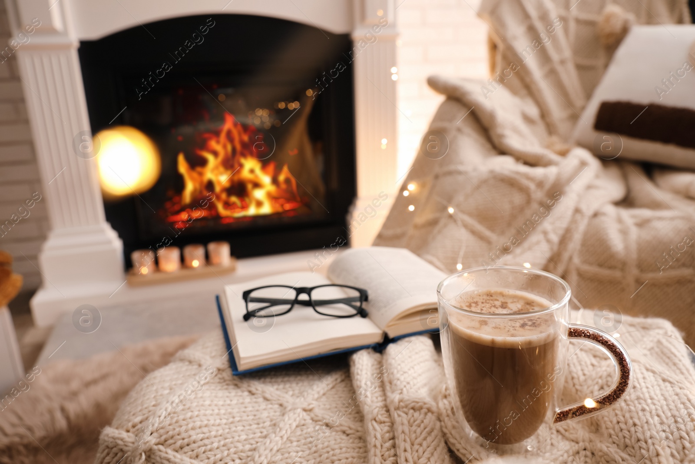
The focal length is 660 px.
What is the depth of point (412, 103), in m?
1.97
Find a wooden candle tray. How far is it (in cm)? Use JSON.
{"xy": [180, 274], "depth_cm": 161.1}
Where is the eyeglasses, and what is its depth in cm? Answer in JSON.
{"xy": [314, 299], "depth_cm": 71.9}
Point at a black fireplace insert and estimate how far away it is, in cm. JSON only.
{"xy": [229, 129], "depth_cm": 164.0}
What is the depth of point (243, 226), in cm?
167.7
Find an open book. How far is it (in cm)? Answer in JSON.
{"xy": [334, 335], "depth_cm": 64.9}
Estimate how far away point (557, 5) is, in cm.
125.7
